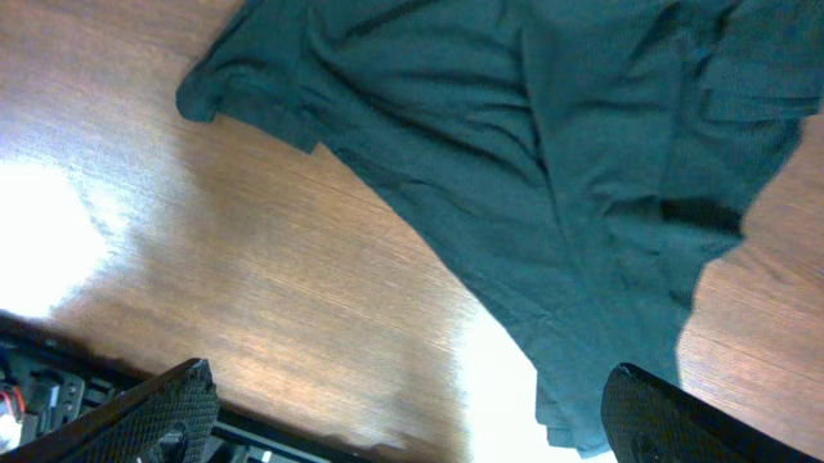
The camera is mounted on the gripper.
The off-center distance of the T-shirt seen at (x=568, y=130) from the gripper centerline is 139 mm right.
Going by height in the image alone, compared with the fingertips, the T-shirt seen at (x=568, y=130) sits higher.
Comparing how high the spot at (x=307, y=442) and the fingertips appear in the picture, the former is lower.
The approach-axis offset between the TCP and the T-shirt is 301 mm.
